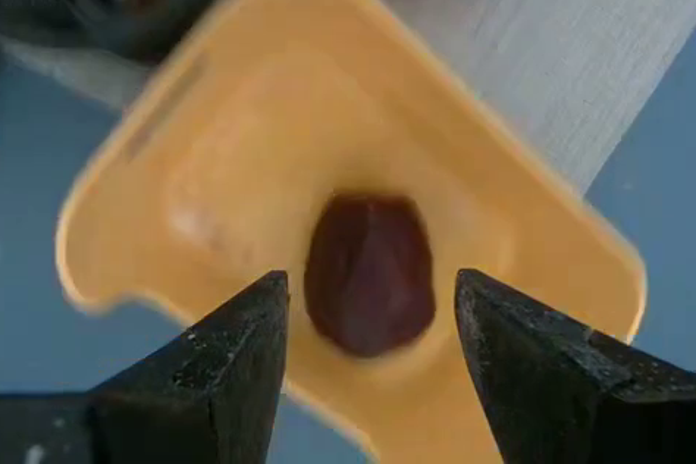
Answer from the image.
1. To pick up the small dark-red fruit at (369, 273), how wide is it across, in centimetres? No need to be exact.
Close to 6 cm.
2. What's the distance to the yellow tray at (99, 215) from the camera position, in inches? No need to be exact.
That's 7 in.
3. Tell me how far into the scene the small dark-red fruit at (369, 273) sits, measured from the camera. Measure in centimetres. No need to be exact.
That's 20 cm.
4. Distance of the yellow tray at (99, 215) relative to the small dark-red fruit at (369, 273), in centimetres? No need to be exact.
My estimate is 10 cm.
